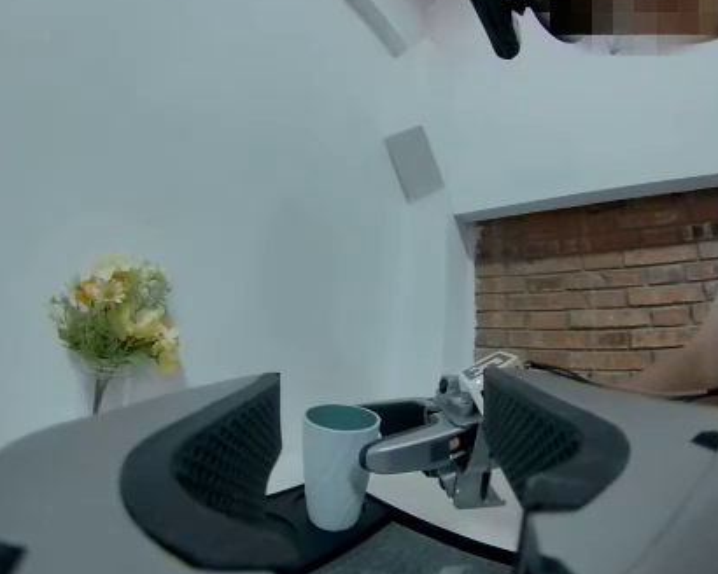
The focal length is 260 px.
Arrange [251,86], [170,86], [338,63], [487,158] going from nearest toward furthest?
1. [170,86]
2. [251,86]
3. [338,63]
4. [487,158]

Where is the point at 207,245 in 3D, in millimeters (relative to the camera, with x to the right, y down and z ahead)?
(-245, -61, 397)

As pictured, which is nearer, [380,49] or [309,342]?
[309,342]

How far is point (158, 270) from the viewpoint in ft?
1.013

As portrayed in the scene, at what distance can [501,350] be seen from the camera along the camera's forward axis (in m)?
0.740

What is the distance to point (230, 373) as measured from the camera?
0.426 m

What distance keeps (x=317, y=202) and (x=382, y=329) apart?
14.91 inches

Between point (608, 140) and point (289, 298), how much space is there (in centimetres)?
91.1

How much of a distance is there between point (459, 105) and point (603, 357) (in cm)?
96.5

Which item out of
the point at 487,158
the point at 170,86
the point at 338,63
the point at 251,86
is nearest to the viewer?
the point at 170,86

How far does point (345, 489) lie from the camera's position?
0.231 meters

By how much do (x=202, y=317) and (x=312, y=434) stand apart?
0.896ft

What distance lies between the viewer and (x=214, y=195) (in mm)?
400

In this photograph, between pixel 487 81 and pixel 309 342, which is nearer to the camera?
pixel 309 342

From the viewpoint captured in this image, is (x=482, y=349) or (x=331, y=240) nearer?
(x=331, y=240)

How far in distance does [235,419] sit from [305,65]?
0.739m

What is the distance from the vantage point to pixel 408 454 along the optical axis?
0.206m

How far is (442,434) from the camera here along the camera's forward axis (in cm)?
21.3

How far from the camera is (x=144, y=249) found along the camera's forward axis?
326 mm

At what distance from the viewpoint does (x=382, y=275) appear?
0.729m

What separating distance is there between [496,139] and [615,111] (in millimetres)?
383

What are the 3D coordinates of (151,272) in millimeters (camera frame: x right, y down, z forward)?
(-270, -12, 302)

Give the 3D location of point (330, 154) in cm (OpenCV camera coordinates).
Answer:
(-7.5, -31.9, 59.1)
